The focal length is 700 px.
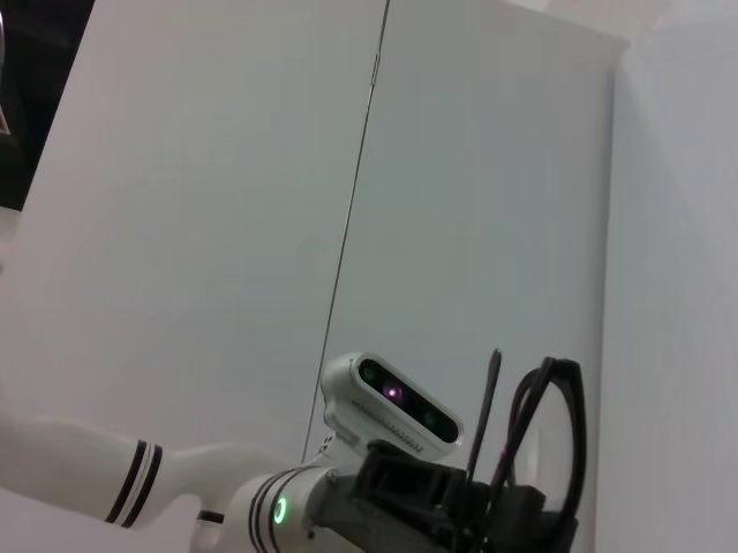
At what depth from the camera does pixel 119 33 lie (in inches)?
34.98

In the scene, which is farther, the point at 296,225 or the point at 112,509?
the point at 296,225

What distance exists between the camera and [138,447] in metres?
0.51

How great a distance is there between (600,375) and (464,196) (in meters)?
0.31

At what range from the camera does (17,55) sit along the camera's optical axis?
3.30 meters

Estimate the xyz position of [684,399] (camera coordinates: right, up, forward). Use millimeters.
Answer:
(342, -134, 784)

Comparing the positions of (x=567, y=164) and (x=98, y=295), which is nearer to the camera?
(x=98, y=295)

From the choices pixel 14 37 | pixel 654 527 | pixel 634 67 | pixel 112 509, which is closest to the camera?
pixel 112 509

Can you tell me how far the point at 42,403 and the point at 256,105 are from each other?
1.449 ft

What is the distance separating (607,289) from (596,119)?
0.860 ft

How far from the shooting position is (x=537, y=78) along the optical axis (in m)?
1.03

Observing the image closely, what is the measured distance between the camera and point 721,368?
0.74m

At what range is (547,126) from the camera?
1.02m

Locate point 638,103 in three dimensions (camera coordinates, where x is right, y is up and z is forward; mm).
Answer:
(355, 238, 956)

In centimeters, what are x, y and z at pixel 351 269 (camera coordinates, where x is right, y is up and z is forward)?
(-3.3, 1.2, 89.5)

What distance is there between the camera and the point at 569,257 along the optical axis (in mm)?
983

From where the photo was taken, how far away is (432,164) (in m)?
0.96

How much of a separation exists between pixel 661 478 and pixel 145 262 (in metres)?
0.64

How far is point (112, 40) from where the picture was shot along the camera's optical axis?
0.88 m

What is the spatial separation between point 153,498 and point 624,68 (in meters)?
0.86

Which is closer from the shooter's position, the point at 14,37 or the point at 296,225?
the point at 296,225

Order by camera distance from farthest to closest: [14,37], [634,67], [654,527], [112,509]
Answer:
[14,37] > [634,67] > [654,527] > [112,509]

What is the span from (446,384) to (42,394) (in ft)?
1.55
